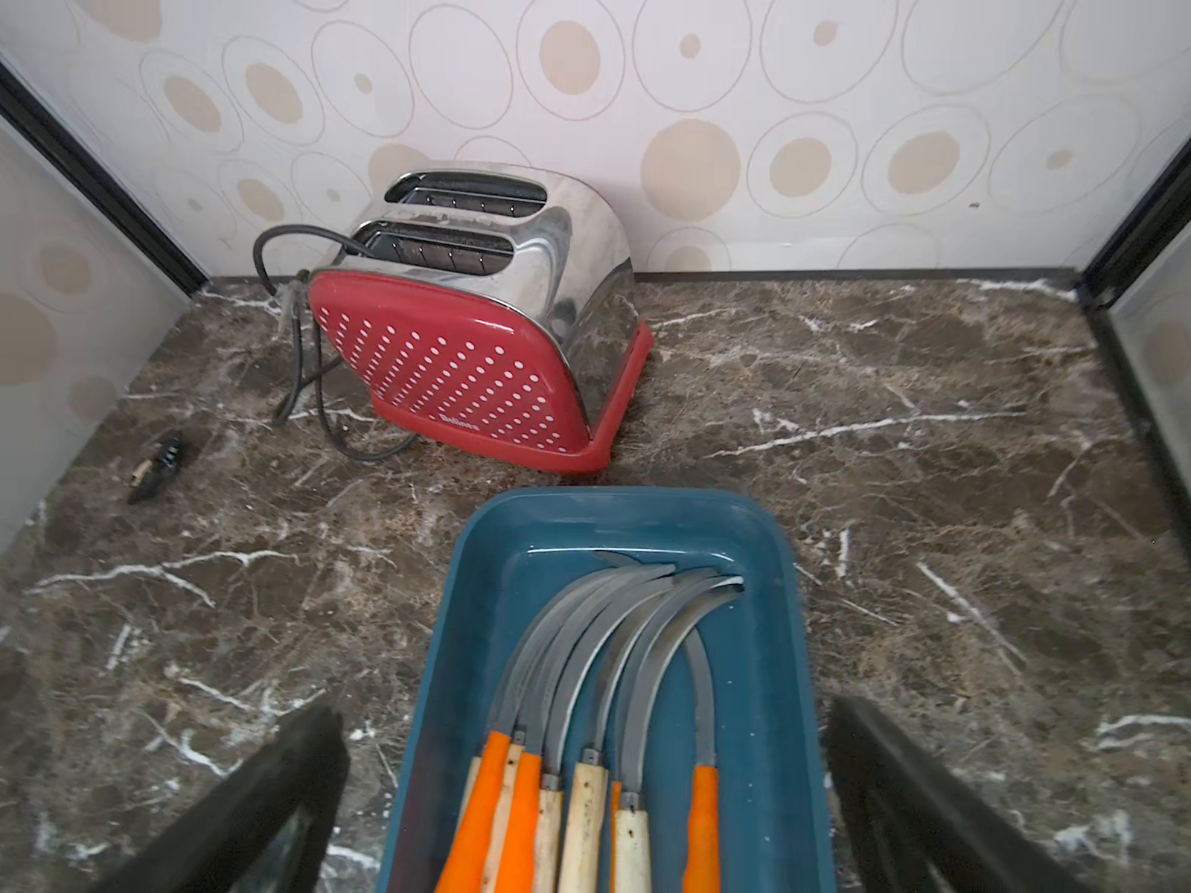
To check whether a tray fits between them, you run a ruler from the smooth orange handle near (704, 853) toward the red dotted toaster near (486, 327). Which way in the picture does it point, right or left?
left

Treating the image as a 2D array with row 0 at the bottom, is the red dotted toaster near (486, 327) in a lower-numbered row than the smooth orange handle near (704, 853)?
no

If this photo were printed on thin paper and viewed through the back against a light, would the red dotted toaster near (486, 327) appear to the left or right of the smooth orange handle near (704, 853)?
right

